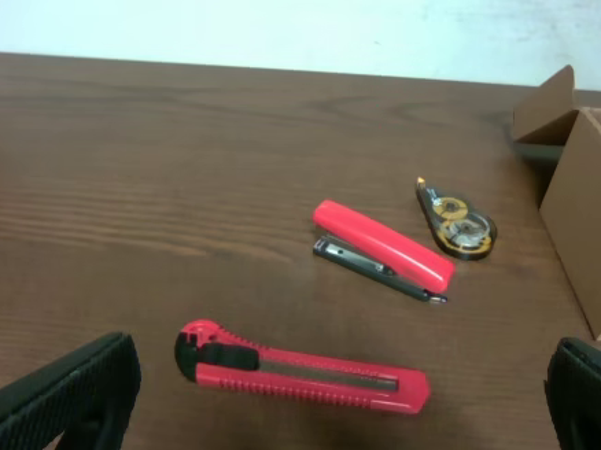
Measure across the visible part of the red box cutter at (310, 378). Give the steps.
Physical span ≈ 14.0 cm
Edge pixels: (176, 346), (422, 405)
Apparent span = sqrt((422 - 176)^2 + (405 - 346)^2) = 253 px
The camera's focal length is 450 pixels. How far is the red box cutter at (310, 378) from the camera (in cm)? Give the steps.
Depth = focal length * physical span / apparent span = 450 * 14.0 / 253 = 24.9 cm
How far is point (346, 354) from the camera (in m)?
0.268
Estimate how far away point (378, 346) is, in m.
0.274
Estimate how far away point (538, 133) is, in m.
0.412
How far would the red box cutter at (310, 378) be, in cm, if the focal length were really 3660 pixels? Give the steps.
Depth = focal length * physical span / apparent span = 3660 * 14.0 / 253 = 202.5 cm
